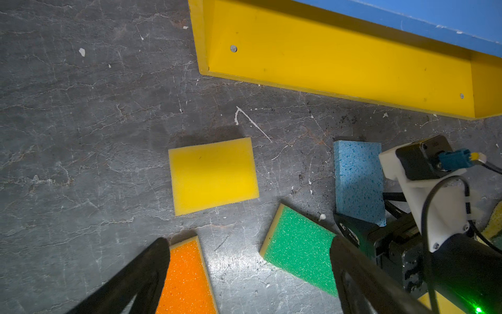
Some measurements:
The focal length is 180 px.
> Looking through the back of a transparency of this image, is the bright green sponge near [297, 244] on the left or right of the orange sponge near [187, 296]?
Left
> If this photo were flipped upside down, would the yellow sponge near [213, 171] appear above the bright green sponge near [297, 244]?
No
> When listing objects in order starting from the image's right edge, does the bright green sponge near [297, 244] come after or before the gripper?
Before
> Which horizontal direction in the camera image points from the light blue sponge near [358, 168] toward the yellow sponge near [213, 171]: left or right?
Left
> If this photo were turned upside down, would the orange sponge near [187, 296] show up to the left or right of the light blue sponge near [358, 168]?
Right
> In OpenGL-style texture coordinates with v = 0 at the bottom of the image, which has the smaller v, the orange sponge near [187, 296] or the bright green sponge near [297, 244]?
The orange sponge
